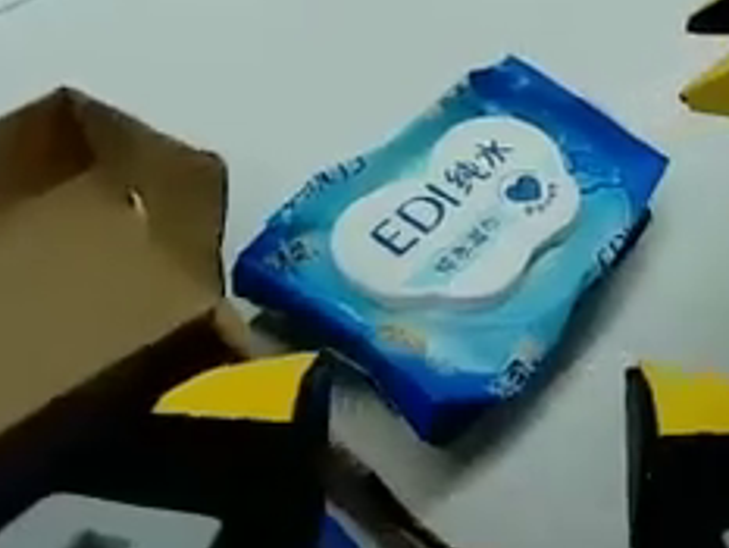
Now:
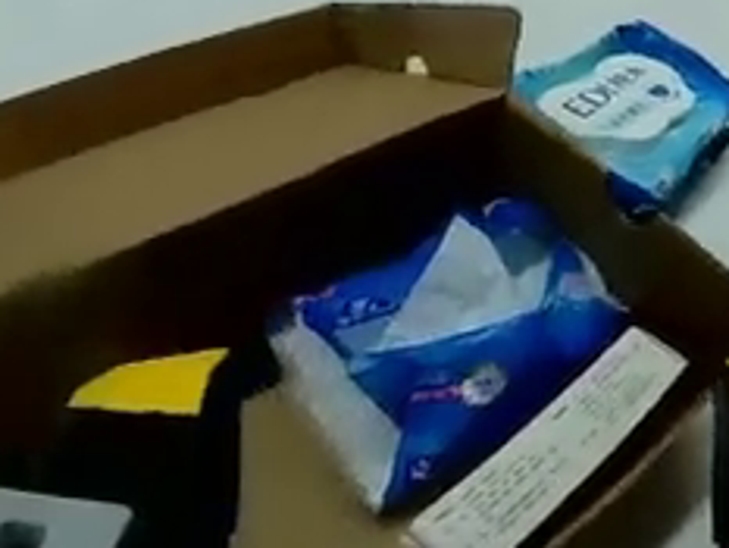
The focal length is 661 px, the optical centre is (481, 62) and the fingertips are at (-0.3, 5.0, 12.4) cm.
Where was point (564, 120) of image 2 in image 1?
[366, 267]
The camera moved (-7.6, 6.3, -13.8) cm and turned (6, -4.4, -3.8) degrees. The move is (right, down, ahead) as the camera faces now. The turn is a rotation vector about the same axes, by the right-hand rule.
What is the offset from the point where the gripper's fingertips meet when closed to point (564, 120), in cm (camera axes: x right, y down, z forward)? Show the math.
Match in image 1: (366, 267)
Lens distortion: small
With the camera's turn undone = (366, 267) rotated by (-6, 4.4, 3.8) degrees = (398, 336)
Parallax in y = 336 − 120 = 216 px
Pixels from centre = 336 − 62 = 274 px
Depth = (focal length × move down − pixels from centre × move ahead) ÷ parallax = (661 × 6.3 − 274 × (-13.8)) ÷ 216 = (4164.3 − (-3781.2)) ÷ 216 = 7945.5 ÷ 216 = 36.8 cm
Right of the camera = (x − centre x) × depth ÷ focal length = (564 − 481) × 36.8 ÷ 661 = 4.6 cm
Down from the camera = (y − centre y) × depth ÷ focal length = (120 − 62) × 36.8 ÷ 661 = 3.2 cm
Offset = (right, down, depth) − fingertips = (4.6, 3.2, 36.8) − (-0.3, 5.0, 12.4) = (4.9, -1.8, 24.4) cm
Between the fingers? no
